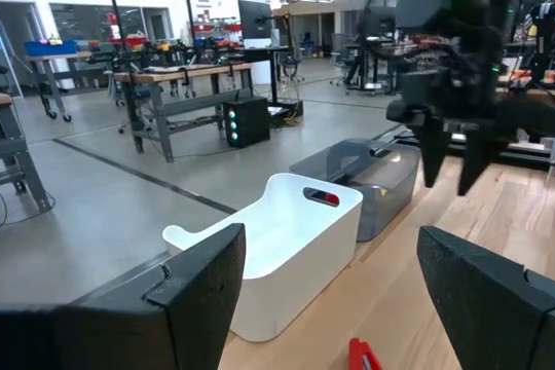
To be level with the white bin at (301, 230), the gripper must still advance 12 in.
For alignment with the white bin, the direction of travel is left.
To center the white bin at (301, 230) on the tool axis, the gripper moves 1 in left and 6 in down.
